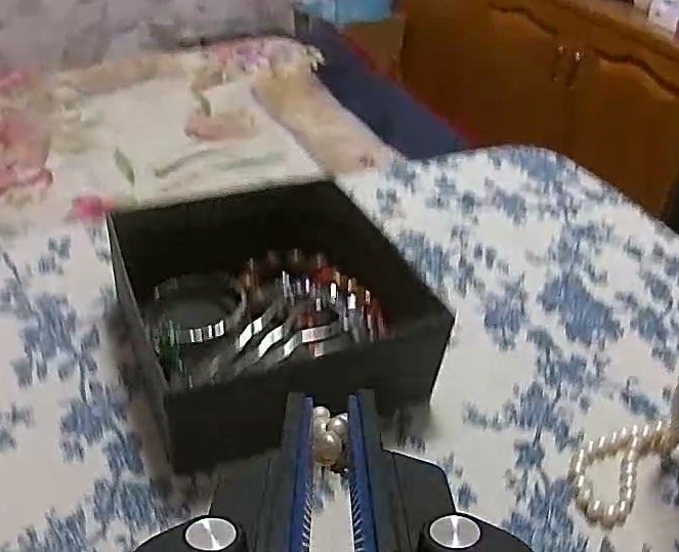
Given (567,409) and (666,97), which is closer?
(567,409)

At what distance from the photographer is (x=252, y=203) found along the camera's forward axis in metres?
0.34

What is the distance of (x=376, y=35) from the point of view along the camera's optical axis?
1.90m

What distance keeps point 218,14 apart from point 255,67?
882 millimetres

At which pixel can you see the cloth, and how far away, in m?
(604, 479), 0.273 m

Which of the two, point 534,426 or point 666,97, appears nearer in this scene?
point 534,426

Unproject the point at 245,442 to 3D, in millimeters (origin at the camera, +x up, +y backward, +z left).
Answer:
(-71, -258, 40)

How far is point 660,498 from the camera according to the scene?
10.40 inches

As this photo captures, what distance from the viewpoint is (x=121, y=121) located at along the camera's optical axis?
1.12 m

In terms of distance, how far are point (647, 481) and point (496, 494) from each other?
0.08 metres

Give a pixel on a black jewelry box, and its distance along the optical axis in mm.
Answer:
(277, 315), 315 mm

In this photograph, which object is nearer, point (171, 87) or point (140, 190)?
point (140, 190)

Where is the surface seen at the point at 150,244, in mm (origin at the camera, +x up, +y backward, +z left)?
(16, -321, 99)

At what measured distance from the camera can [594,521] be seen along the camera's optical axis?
0.832 feet

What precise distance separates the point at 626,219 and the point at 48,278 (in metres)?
0.43

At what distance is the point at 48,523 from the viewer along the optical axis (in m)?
0.22

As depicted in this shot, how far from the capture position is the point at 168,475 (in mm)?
253

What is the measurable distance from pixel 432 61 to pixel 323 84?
0.72m

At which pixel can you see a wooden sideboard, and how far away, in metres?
(589, 49), 1.422 metres

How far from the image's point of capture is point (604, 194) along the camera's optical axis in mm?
504
